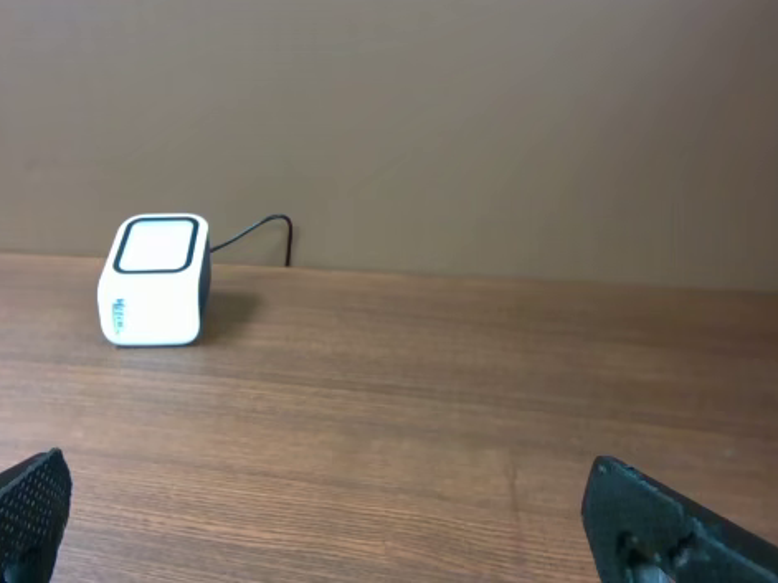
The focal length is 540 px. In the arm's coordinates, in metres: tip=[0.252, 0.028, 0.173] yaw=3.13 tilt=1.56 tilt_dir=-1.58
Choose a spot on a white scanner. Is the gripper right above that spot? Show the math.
White scanner: pixel (156, 281)
Going straight down, the gripper lands: below the image
Error right in the image ≈ -0.152 m
Error up in the image ≈ 0.352 m
Image right, in the arm's axes = (cos(yaw), sin(yaw)) = (cos(3.13), sin(3.13)) = (-1.000, 0.012)
Image up, in the arm's axes = (-sin(yaw), cos(yaw)) = (-0.012, -1.000)
Move = error right × image right + error up × image up = -0.152 × (-1.000, 0.012) + 0.352 × (-0.012, -1.000) = (0.148, -0.354) m
Goal = tip + move = (0.252, 0.028) + (0.148, -0.354) = (0.400, -0.326) m
Length of the move = √(0.148² + (-0.354)²) = 0.384 m
Lined up (within 0.02 m)? 0.384 ≥ 0.02, so no
